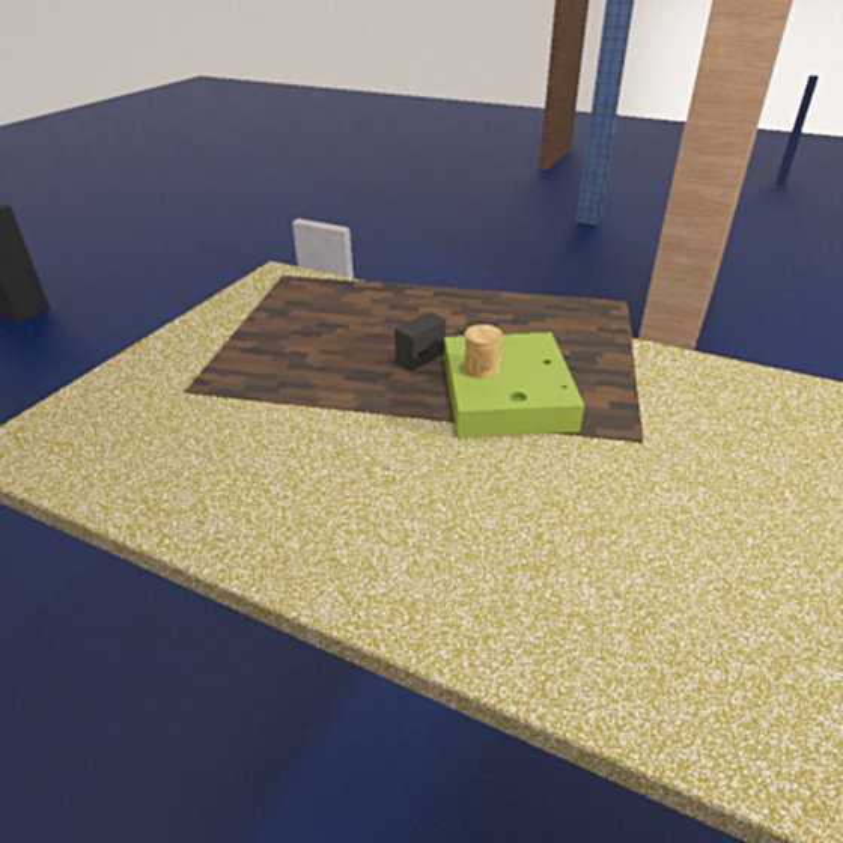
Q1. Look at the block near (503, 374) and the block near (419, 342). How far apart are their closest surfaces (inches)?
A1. 0.5 inches

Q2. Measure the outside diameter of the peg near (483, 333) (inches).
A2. 1.7 inches

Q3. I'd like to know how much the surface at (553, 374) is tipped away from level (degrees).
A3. 0°

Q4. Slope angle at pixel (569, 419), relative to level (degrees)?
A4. 90°

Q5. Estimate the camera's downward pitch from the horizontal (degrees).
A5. 37°

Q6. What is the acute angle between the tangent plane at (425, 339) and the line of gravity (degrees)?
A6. 1°

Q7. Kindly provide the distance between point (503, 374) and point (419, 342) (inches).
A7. 4.9 inches

